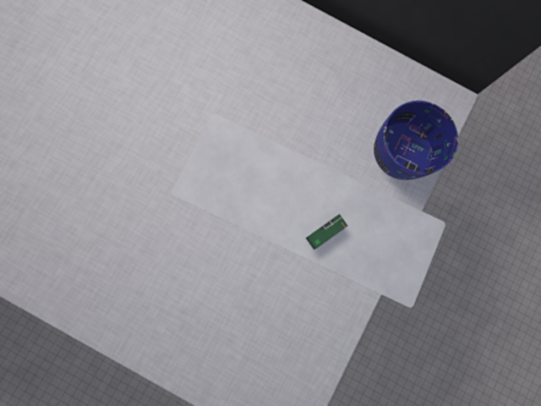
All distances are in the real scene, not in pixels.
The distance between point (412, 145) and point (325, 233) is 12.1 inches.
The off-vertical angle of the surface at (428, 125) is 7°.
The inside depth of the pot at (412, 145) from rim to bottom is 4.3 inches.
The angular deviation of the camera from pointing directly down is 10°.
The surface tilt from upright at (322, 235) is 90°.
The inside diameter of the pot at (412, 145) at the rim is 6.1 inches.
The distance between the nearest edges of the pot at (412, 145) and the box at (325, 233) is 5.8 inches.
